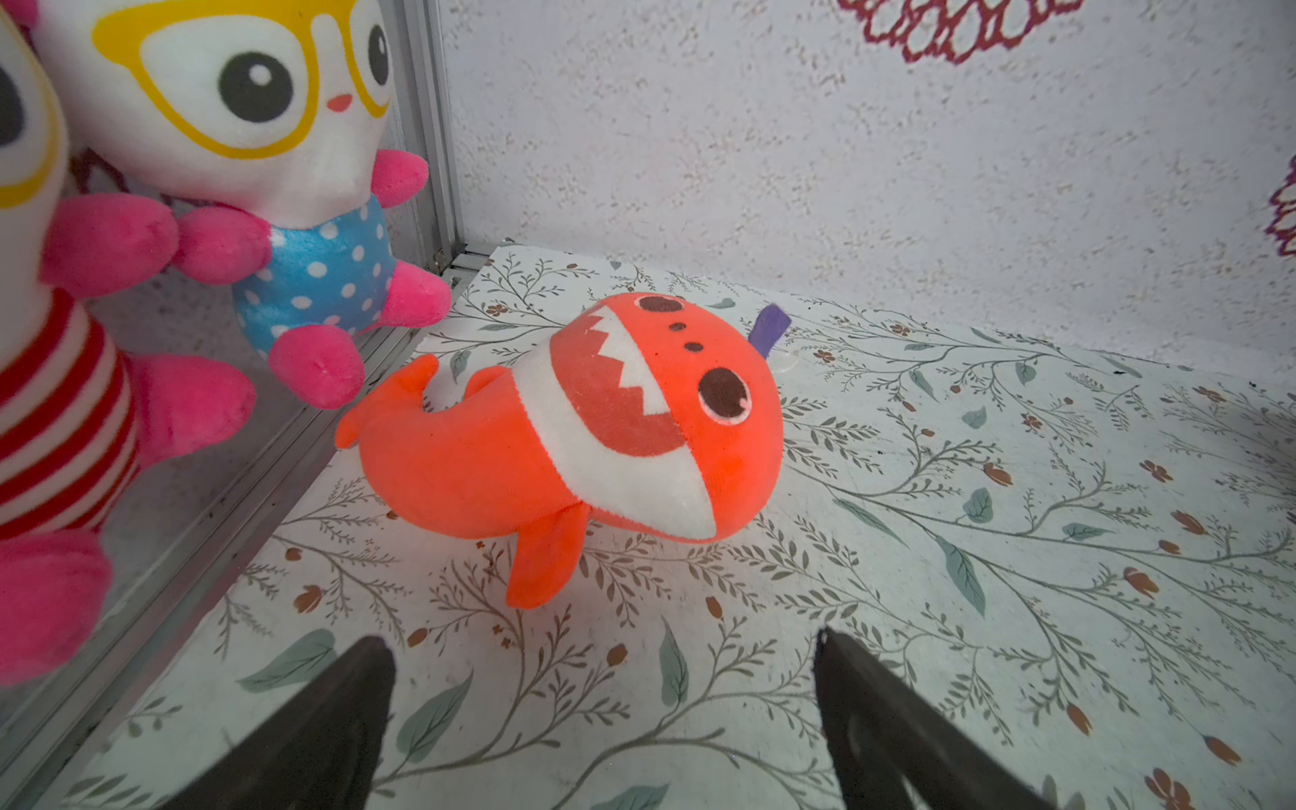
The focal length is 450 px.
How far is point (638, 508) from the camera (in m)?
0.155
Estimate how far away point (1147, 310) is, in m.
0.381
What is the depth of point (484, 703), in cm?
16.9
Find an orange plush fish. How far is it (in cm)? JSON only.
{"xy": [628, 428], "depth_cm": 15.2}
